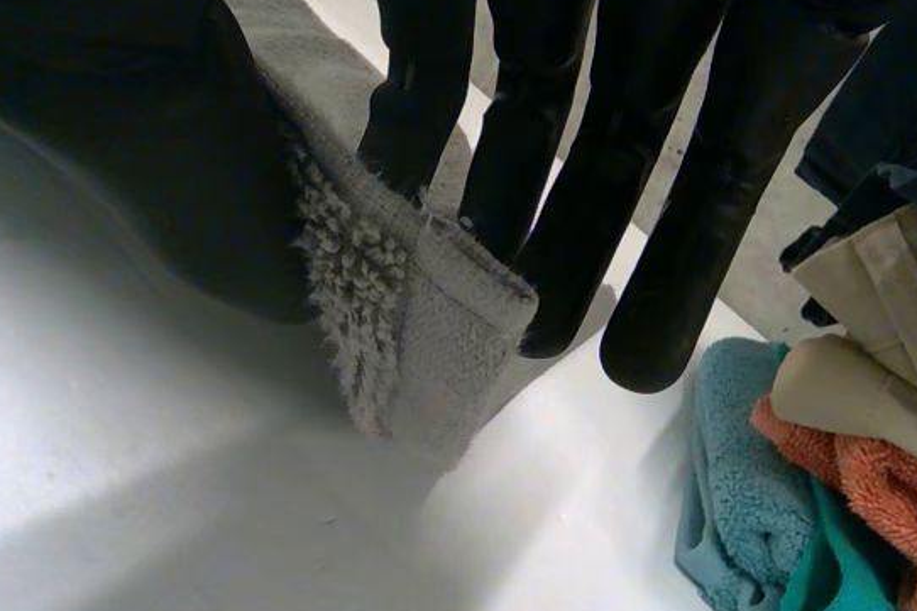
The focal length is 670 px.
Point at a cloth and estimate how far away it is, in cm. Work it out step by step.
Pixel: (904, 498)
Edge pixels: (863, 517), (910, 455)
Span in pixels = √((910 - 863)² + (517 - 455)²) = 78 px
Real span ≈ 2.4 cm
Depth = focal length × real span / span in pixels = 670 × 2.4 / 78 = 20.6 cm
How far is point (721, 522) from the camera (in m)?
0.26
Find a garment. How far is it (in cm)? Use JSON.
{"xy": [904, 281], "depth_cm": 19.8}
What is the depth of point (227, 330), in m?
0.23
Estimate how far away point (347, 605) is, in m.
0.18
